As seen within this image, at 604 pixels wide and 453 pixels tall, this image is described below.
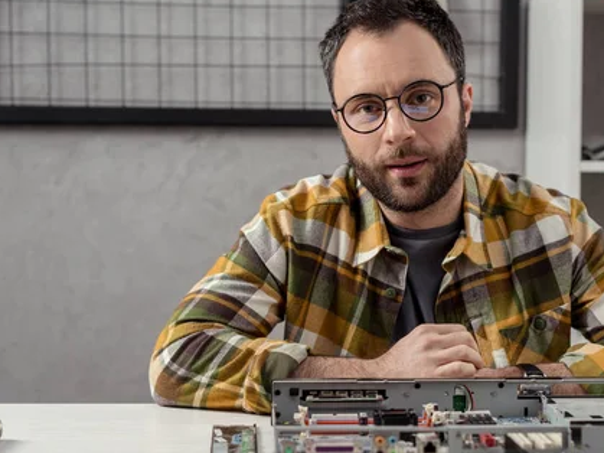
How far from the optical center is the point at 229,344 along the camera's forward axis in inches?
60.2

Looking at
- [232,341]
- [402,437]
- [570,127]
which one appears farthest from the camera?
[570,127]

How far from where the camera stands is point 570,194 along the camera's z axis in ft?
7.73

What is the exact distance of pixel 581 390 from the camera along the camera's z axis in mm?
1163

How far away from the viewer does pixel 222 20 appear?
8.72 ft

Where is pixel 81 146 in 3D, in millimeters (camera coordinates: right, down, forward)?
(-595, -216, 2668)

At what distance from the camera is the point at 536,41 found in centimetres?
260

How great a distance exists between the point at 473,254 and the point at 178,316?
53 centimetres

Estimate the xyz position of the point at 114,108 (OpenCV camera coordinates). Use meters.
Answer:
(-0.50, -0.31, 2.63)

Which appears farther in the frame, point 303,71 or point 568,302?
point 303,71

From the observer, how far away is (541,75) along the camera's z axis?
2.57 m

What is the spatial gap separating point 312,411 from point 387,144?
2.17 ft

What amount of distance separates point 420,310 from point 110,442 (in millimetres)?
708

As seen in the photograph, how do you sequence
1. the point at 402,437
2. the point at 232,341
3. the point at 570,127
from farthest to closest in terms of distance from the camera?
the point at 570,127, the point at 232,341, the point at 402,437

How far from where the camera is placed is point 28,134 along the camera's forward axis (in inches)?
105

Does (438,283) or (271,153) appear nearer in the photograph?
(438,283)

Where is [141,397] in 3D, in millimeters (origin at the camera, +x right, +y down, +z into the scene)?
(-444, 475, 2730)

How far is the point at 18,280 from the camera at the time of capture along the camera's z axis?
2698mm

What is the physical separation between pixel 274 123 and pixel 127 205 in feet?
1.51

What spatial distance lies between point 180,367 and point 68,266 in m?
1.28

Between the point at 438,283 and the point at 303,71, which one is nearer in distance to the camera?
the point at 438,283

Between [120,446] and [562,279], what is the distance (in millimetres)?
903

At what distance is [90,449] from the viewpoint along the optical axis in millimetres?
1196
